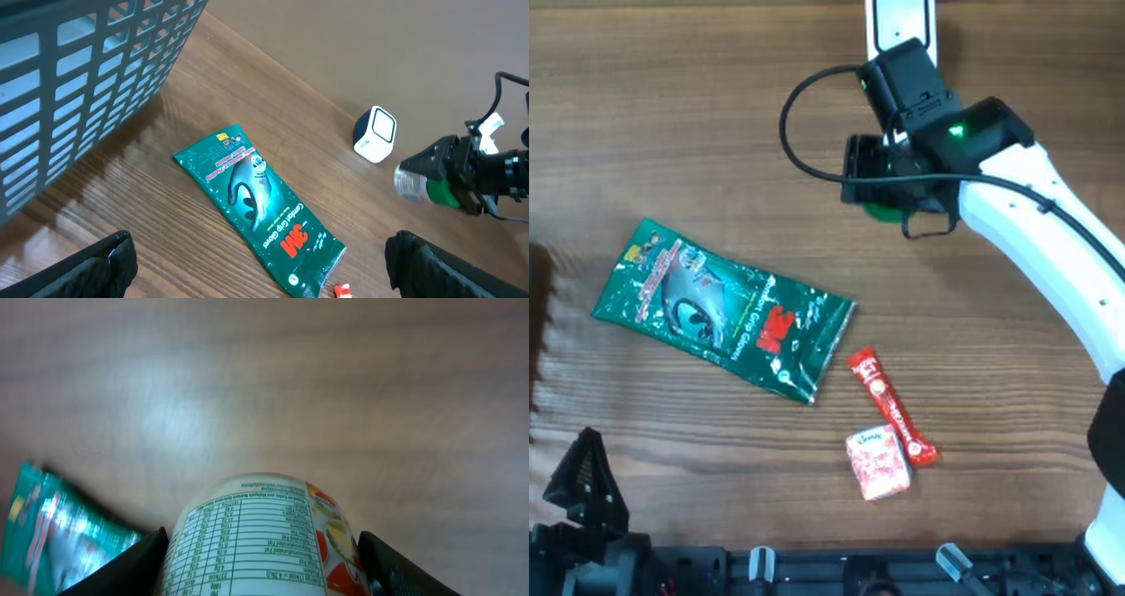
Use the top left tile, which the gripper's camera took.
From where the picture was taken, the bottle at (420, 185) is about 39.2 cm away.
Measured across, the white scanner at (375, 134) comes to 11.5 cm.
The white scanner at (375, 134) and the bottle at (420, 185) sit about 28.8 cm from each other.
